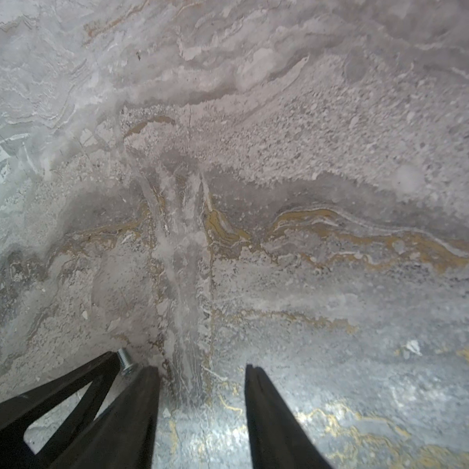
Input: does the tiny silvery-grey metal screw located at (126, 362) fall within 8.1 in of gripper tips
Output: Yes
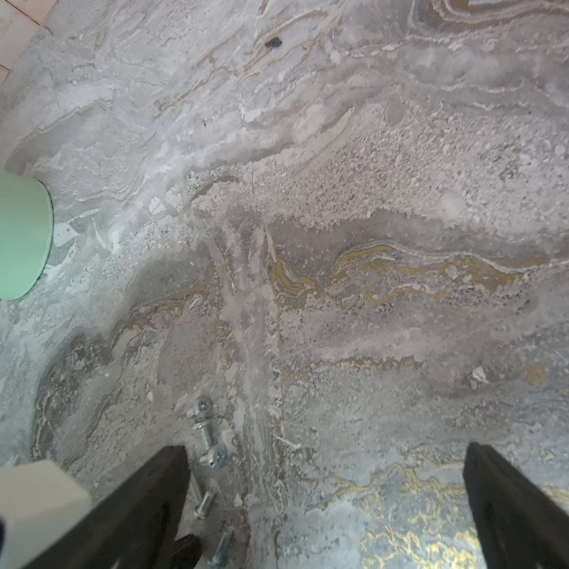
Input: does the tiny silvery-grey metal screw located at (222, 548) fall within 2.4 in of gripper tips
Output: No
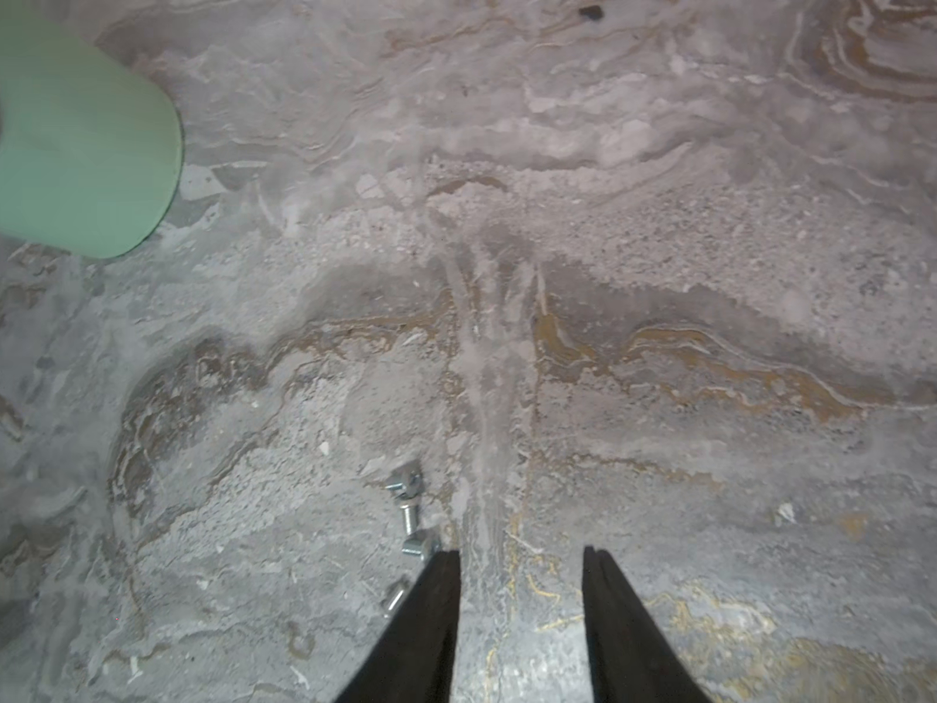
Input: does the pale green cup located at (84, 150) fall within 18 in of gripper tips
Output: Yes
